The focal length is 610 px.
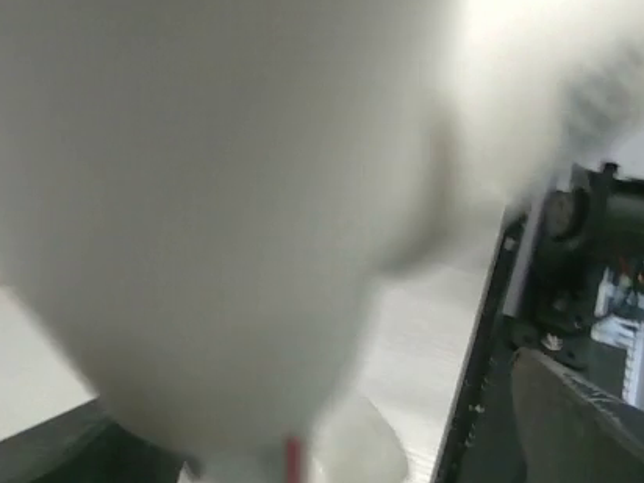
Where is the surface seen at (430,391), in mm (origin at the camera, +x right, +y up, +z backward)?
(91, -126, -501)

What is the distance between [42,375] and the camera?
1.648 feet

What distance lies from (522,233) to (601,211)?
0.153 meters

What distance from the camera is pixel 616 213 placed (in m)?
0.450

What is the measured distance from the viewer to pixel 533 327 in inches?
20.87

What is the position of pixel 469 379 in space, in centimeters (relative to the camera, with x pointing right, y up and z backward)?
(12.6, -11.8, -50.8)

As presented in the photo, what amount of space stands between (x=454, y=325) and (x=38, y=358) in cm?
35.5

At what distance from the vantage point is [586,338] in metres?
0.524

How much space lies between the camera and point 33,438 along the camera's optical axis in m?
0.094

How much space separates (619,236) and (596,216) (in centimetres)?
2.5

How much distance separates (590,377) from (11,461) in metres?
0.513

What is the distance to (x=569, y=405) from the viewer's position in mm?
106

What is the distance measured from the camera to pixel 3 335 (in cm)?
52.4

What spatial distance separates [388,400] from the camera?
49.6 centimetres

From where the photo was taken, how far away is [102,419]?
0.102 m

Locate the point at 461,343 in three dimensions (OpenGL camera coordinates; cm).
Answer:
(12.4, -9.0, -53.0)

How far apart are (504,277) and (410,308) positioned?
0.099 m
